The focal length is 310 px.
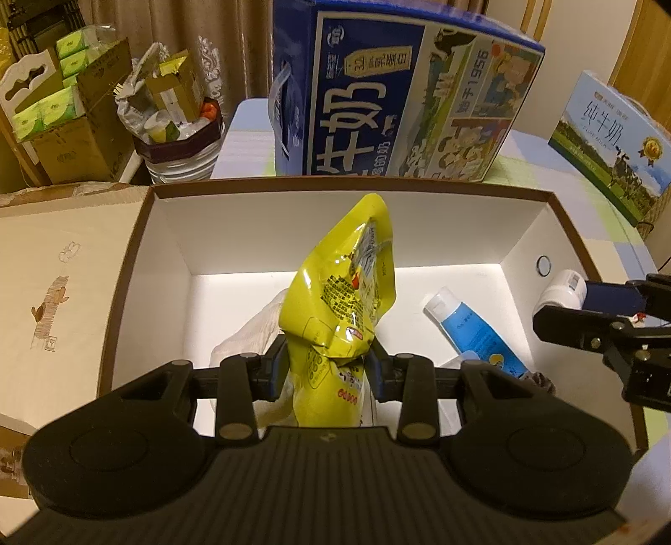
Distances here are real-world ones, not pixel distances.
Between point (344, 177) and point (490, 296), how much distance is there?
20.9cm

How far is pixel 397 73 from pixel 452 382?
0.229m

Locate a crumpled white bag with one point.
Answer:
[251, 330]

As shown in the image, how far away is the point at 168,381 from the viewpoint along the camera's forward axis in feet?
0.269

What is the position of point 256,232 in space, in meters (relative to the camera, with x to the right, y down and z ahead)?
(-0.057, -0.027, 0.243)

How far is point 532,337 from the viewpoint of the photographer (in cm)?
26.5

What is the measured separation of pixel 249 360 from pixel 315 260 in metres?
0.049

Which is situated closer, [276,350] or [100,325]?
[276,350]

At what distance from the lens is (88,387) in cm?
44.0

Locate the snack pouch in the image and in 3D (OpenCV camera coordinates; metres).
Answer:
[342,310], at (0.006, 0.018, 0.125)

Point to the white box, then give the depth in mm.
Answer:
(293, 235), 252 mm

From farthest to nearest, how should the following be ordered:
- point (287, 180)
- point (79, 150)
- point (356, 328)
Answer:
point (79, 150), point (287, 180), point (356, 328)

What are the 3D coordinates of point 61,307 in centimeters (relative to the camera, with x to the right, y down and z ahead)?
(-61.9, 9.8, 52.6)

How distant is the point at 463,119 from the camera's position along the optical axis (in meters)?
0.284

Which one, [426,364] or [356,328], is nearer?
[426,364]

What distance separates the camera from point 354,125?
247 millimetres

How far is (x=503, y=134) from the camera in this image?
0.329 m

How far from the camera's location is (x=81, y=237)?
63.9 centimetres

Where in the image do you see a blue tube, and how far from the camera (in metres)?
(474,330), 0.255 metres

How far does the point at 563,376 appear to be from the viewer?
0.215 meters

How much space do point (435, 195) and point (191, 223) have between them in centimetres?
18.9
